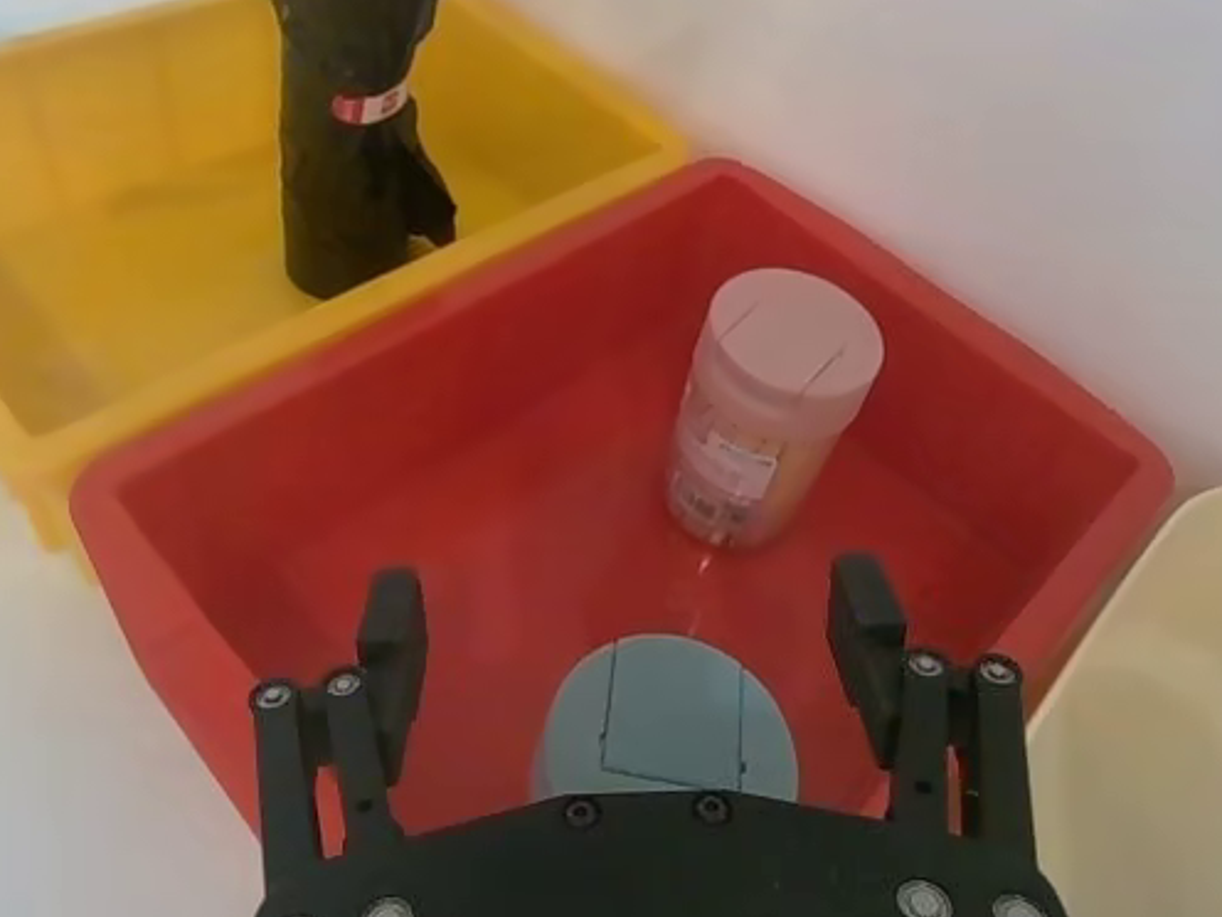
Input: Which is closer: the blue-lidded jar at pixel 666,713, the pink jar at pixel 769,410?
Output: The blue-lidded jar.
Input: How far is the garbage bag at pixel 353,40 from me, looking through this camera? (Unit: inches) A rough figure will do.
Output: 11 inches.
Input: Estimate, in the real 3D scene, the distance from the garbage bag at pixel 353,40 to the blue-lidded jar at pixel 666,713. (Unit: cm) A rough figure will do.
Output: 20 centimeters.
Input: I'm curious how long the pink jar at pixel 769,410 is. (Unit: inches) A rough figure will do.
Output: 3 inches.
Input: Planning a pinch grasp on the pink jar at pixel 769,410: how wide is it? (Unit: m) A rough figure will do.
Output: 0.05 meters.
